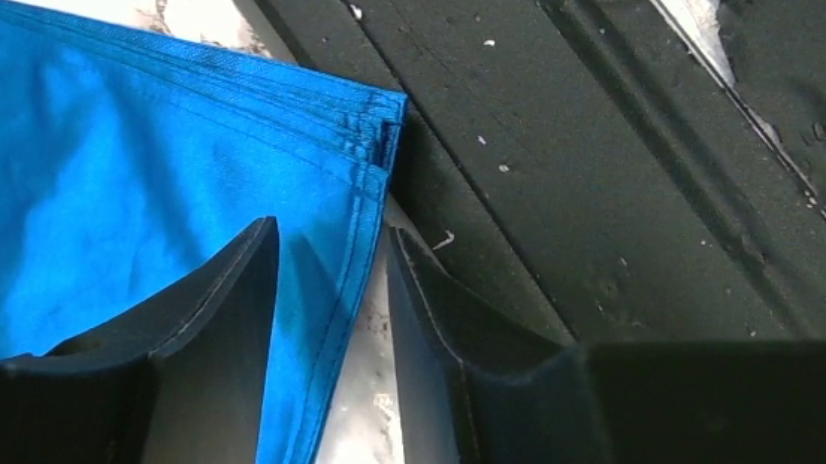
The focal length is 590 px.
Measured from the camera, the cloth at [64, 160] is 19.2 cm away.
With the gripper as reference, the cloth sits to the left.
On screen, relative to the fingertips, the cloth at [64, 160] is higher.
